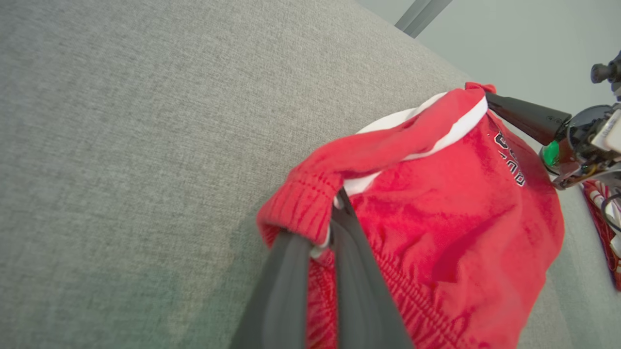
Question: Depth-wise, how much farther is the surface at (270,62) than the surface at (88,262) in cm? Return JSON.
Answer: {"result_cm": 7.2}

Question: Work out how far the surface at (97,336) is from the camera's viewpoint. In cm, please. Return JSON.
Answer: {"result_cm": 7.6}

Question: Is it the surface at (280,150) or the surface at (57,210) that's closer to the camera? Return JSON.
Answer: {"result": "surface at (57,210)"}

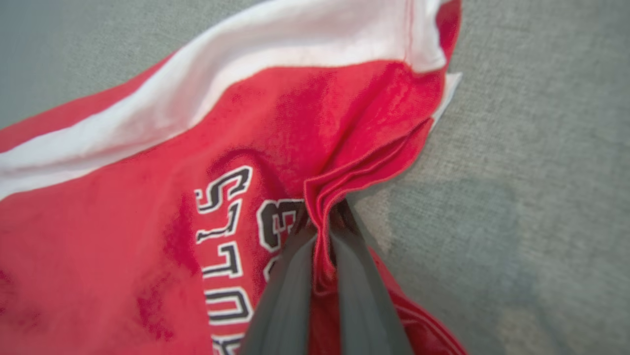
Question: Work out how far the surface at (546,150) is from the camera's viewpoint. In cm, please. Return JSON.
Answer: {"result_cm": 7.0}

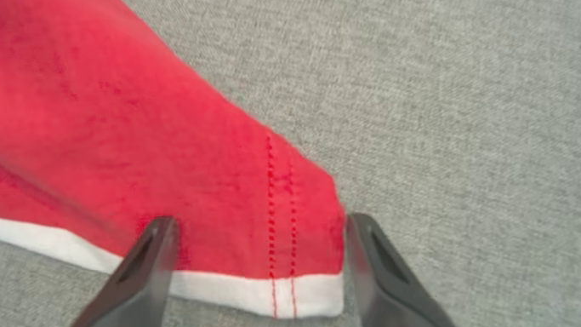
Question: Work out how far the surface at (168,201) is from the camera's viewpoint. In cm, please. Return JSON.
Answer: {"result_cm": 11.3}

